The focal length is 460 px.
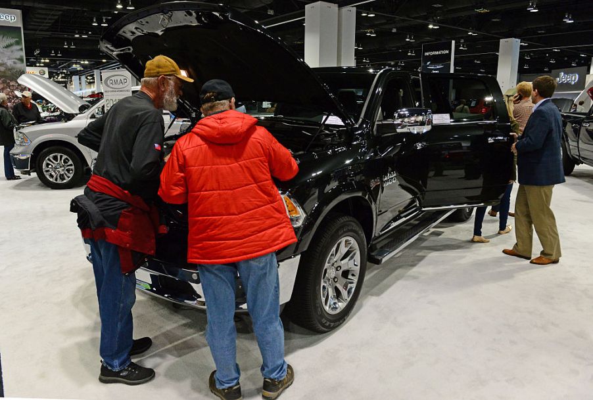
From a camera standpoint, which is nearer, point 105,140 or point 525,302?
point 105,140

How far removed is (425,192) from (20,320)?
3229 mm

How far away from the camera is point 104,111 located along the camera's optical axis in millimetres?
8094

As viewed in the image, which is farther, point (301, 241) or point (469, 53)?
point (469, 53)

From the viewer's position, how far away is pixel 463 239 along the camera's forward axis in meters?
5.03

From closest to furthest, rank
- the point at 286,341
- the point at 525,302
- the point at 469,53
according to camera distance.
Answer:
the point at 286,341 → the point at 525,302 → the point at 469,53

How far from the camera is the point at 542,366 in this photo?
104 inches

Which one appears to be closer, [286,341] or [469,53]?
[286,341]

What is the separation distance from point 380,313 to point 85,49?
103 ft

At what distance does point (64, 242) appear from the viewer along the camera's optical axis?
4.87m

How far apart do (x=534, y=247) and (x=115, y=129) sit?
14.1 ft

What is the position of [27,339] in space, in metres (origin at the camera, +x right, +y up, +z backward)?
(-1.71, -0.89, -2.91)

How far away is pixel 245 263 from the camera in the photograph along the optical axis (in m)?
2.13

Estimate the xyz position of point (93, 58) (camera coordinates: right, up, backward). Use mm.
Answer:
(-13056, 9070, -29359)

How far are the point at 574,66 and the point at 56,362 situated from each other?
125ft

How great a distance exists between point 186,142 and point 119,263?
79cm

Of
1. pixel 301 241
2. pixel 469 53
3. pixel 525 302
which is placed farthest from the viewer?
pixel 469 53

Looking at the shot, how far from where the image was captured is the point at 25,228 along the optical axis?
17.7ft

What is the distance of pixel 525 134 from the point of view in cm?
414

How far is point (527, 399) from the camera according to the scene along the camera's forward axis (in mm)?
2342

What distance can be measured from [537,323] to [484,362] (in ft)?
2.45

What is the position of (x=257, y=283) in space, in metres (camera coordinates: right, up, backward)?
(-0.19, -0.40, -2.18)

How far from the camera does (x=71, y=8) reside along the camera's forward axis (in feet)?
48.2
